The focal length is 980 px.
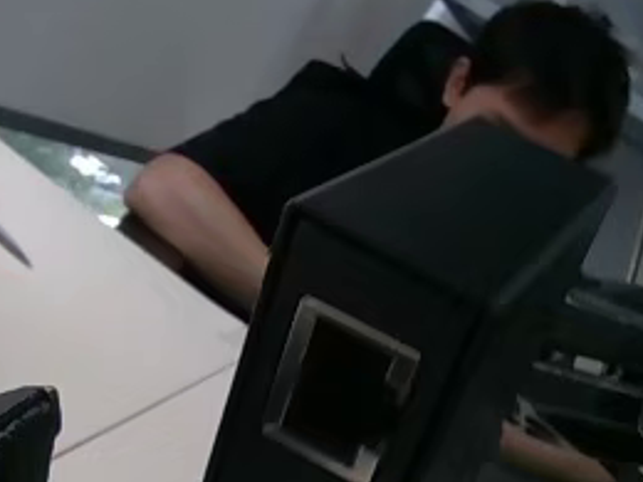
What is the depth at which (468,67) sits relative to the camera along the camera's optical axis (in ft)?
3.671

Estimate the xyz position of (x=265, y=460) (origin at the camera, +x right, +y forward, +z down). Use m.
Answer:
(-0.006, 0.104, 0.024)

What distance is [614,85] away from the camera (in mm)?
1076

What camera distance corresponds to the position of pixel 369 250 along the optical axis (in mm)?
98

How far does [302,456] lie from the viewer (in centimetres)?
10.2

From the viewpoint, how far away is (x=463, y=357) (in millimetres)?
97

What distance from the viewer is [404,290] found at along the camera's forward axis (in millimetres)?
97

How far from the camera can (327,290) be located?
3.92 inches

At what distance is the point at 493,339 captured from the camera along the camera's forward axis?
0.098 m

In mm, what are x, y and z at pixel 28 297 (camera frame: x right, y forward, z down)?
(-169, 556, 33)

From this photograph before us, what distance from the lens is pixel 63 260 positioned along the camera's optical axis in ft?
2.109
